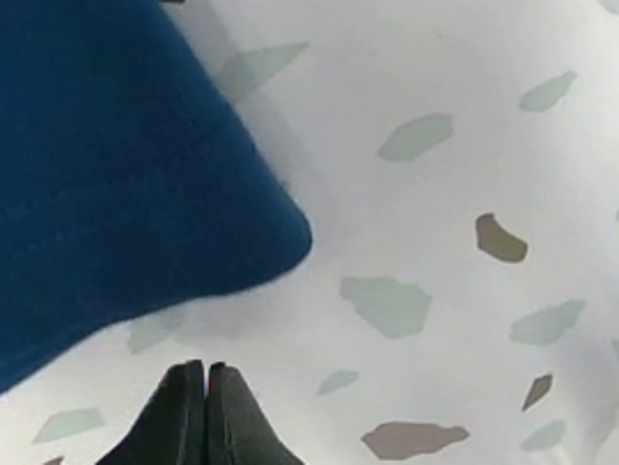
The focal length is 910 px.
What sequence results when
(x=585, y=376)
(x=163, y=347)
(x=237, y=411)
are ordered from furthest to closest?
(x=585, y=376) > (x=163, y=347) > (x=237, y=411)

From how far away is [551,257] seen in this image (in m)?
0.163

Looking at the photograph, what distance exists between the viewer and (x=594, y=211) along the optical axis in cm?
15.8

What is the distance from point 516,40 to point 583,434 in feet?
0.339

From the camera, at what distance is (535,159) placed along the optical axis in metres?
0.147

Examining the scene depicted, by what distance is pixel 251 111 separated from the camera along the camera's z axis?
13.0cm

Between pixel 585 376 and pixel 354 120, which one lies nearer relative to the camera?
pixel 354 120

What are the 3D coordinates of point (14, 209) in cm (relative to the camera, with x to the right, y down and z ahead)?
(-4.2, -0.3, 12.4)

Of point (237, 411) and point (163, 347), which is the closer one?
point (237, 411)

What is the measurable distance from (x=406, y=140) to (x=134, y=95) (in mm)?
43

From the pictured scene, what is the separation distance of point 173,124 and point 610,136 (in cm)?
7.0

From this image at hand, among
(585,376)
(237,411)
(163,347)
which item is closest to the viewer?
(237,411)

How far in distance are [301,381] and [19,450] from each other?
0.183 feet

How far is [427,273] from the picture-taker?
0.521 ft

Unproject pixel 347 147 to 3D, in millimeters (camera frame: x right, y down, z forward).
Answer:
(5, -13, 138)

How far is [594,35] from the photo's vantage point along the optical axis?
13.4cm

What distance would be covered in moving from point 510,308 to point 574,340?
0.019 metres

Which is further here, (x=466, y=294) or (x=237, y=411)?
(x=466, y=294)

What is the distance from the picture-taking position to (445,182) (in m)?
0.146

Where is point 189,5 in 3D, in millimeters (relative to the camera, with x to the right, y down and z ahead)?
(-16, -29, 117)

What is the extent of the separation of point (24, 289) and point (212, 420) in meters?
0.040

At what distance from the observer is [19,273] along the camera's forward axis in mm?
131

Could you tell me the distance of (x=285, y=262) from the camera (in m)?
0.146
